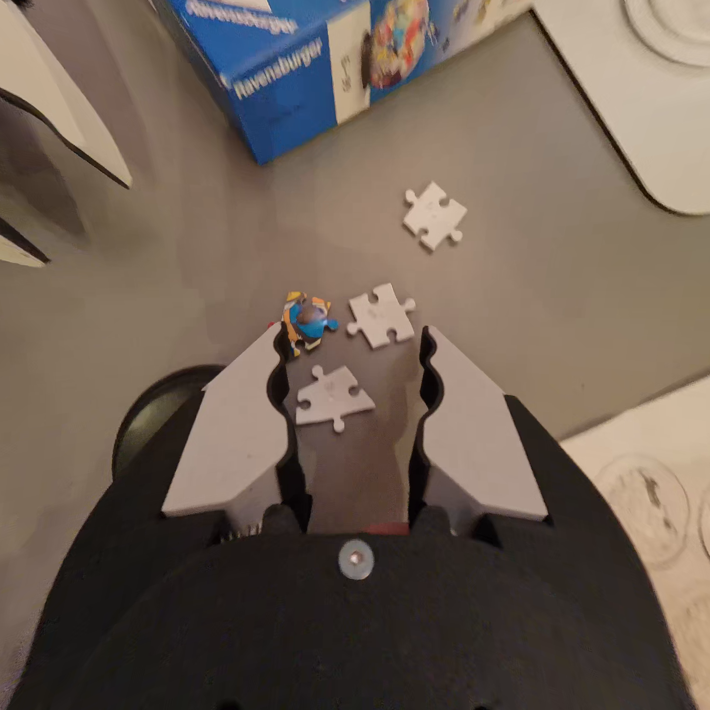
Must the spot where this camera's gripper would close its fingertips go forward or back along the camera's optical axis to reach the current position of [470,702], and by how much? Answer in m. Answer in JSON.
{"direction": "back", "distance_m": 0.116}

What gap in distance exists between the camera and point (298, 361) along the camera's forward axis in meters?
0.16

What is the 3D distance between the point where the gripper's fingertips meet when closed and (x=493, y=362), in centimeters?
7.6

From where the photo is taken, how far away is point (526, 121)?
0.17 m

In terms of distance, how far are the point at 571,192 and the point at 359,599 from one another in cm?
21.7

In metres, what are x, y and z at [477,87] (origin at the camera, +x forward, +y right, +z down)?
(0.176, 0.072, -0.158)

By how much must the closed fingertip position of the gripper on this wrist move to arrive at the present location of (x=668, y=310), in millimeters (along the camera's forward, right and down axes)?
(9, 170, -9)

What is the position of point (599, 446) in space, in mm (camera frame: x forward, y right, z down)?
(152, 125, 47)

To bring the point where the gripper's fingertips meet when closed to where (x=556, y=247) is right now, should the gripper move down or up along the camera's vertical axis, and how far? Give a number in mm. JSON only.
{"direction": "up", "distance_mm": 45}

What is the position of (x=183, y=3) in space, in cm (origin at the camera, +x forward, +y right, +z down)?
(12.4, -7.1, -14.6)

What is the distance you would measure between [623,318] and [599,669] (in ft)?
0.58

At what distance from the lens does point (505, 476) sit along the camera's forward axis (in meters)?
0.07

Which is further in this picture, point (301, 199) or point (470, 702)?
point (301, 199)

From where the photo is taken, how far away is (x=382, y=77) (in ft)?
0.53

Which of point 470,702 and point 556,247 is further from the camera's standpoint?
point 556,247

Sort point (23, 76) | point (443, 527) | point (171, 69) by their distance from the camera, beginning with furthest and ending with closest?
point (171, 69) → point (23, 76) → point (443, 527)

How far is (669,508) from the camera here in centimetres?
14.9

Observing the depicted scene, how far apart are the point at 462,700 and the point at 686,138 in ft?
0.90

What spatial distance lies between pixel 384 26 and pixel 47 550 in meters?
0.30

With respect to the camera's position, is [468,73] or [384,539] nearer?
[384,539]

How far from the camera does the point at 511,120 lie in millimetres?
174

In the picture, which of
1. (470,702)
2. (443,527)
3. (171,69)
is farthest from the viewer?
(171,69)

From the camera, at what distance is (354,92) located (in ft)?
0.52

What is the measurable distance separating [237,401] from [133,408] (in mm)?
101

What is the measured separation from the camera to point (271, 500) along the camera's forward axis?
7.0cm

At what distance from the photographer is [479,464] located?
0.229ft

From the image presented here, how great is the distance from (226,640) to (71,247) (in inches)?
8.18
